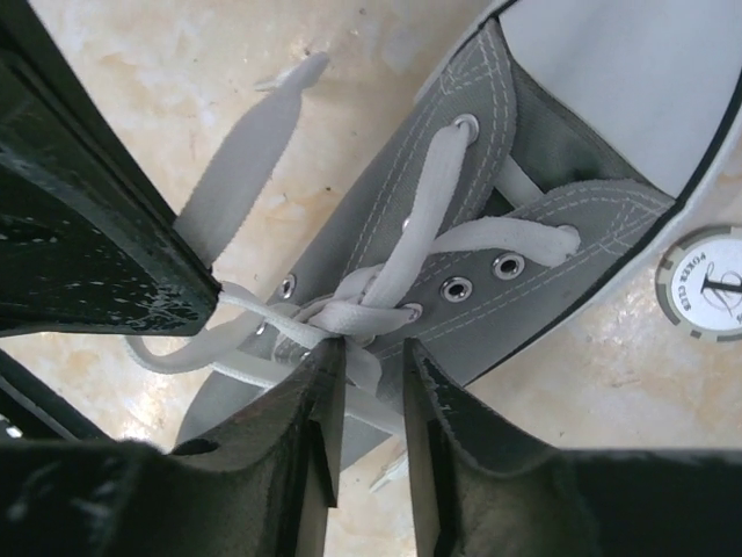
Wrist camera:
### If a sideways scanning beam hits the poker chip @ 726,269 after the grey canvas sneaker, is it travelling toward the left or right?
right

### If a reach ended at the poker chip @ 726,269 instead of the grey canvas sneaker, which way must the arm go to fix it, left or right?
left

